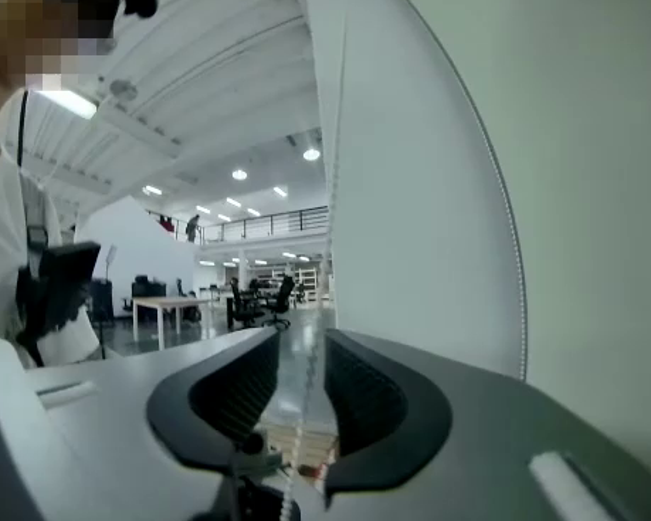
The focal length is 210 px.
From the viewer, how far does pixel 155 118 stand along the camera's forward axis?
4.487 ft

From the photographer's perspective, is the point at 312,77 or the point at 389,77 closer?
the point at 389,77

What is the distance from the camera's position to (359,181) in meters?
0.250

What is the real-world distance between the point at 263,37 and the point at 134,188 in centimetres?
260.6

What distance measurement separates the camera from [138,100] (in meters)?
1.095

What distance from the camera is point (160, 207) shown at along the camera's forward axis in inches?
151.18

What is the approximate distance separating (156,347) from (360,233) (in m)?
3.758

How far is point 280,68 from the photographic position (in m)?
1.157

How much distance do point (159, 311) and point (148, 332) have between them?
1185 millimetres

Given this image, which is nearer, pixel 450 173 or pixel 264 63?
pixel 450 173

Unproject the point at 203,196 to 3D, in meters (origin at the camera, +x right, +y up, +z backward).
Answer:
(-2.473, 1.255, -3.789)

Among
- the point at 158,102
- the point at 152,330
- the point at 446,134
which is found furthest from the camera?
the point at 152,330

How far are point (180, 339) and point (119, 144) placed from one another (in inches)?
114.43

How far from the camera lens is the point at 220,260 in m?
4.670

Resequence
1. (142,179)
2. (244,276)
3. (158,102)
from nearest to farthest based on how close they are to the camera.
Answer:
(158,102) < (142,179) < (244,276)

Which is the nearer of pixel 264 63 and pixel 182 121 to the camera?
pixel 264 63

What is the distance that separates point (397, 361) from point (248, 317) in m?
3.623

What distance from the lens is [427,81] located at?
0.715ft

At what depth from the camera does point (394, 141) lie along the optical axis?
0.231 metres

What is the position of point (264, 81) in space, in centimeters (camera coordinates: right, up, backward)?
(-45.0, 135.8, -125.3)

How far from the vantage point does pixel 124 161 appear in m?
1.822

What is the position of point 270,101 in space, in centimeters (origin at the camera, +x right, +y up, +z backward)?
(-45.3, 133.6, -146.8)

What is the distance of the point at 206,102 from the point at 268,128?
0.605 metres
